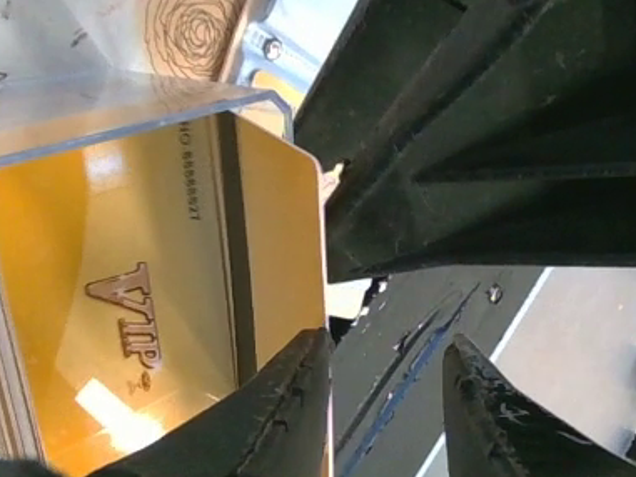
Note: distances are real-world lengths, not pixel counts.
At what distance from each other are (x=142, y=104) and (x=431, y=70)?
0.062 m

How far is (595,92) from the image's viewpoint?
0.123m

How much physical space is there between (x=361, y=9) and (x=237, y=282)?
2.89 inches

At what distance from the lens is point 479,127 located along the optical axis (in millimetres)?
128

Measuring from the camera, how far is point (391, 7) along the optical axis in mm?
158

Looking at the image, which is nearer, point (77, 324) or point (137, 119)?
point (137, 119)

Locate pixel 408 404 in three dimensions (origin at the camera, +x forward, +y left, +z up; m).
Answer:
(0.354, -0.046, -0.083)

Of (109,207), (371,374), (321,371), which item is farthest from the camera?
(371,374)

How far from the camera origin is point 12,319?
15.0 cm

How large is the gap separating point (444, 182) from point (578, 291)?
40.0 cm

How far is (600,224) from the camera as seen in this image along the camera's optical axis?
5.43 inches

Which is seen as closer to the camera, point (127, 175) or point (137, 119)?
point (137, 119)

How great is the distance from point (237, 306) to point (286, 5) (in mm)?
106

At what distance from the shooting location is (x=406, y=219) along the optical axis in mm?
144

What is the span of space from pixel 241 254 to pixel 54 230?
0.044 meters

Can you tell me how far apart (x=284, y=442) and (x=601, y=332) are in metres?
0.528

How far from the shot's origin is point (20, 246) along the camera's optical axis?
14.8 centimetres

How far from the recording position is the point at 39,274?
152mm

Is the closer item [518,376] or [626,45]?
[626,45]

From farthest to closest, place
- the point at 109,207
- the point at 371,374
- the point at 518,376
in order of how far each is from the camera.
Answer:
the point at 518,376 → the point at 371,374 → the point at 109,207

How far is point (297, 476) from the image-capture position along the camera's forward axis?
0.321 feet

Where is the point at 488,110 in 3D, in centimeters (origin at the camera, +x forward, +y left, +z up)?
(12.5, -3.0, 2.3)

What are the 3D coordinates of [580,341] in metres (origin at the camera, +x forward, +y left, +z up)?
(0.527, -0.200, -0.078)
